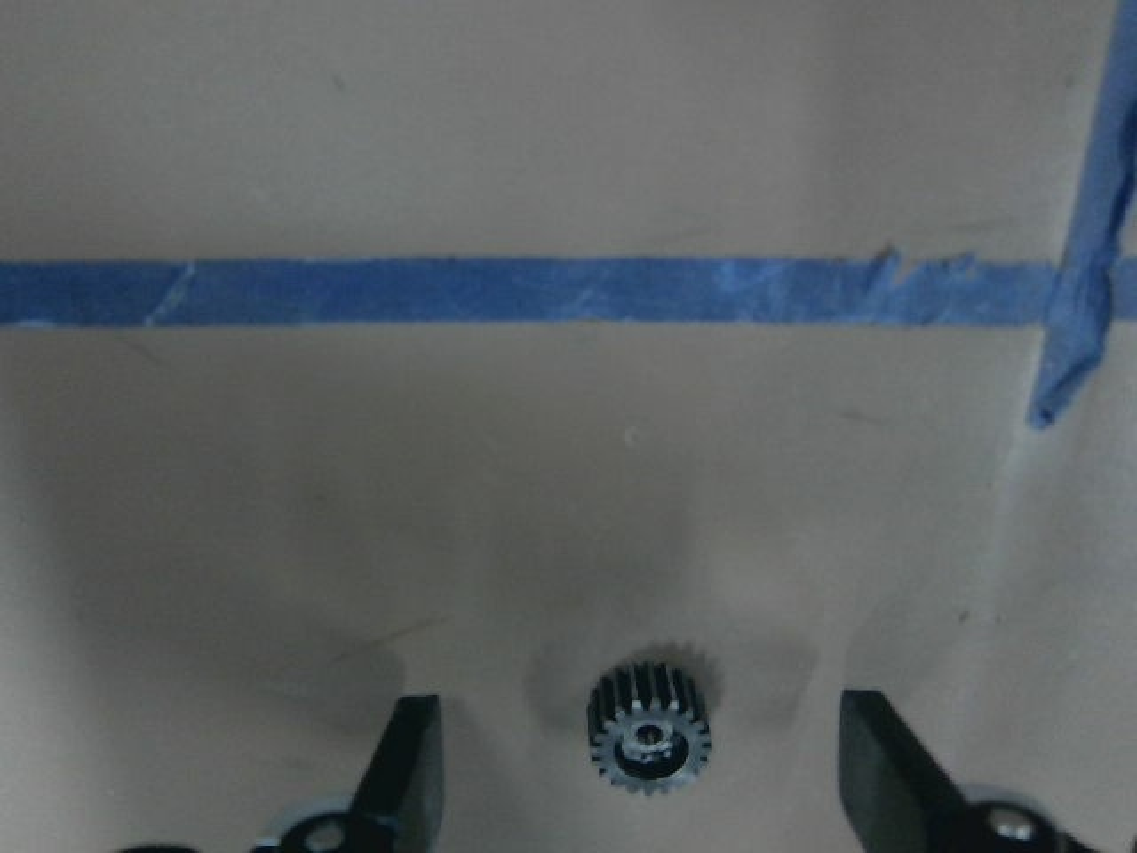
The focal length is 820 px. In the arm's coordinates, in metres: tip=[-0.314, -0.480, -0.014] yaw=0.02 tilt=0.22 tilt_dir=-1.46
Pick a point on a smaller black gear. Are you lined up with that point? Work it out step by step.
Smaller black gear: at (649, 729)
Where the gripper would land: (637, 725)
Offset right in the picture ~ 0.002 m
Offset up in the picture ~ 0.006 m
Picture right, in the arm's axes = (cos(yaw), sin(yaw)) = (cos(0.02), sin(0.02)) = (1.000, 0.020)
Picture up, in the arm's axes = (-sin(yaw), cos(yaw)) = (-0.020, 1.000)
Move = offset right * picture right + offset up * picture up = 0.002 * (1.000, 0.020) + 0.006 * (-0.020, 1.000) = (0.002, 0.006) m
Target = tip + move = (-0.314, -0.480) + (0.002, 0.006) = (-0.312, -0.474) m
Distance to move = sqrt(0.002**2 + 0.006**2) = 0.006 m
Lined up (within 0.02 m)? 0.006 < 0.02, so yes
